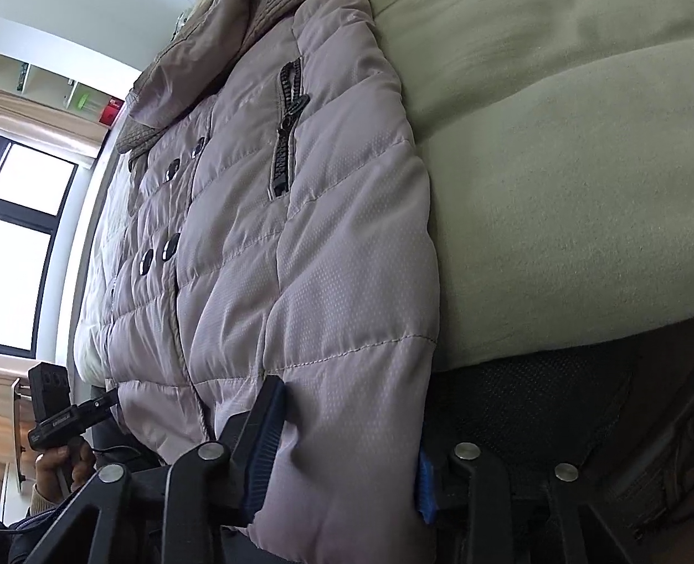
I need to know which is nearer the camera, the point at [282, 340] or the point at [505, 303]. point at [505, 303]
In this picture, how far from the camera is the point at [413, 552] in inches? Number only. 3.1
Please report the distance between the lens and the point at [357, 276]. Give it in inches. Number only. 4.4
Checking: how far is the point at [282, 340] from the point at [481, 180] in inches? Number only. 3.6
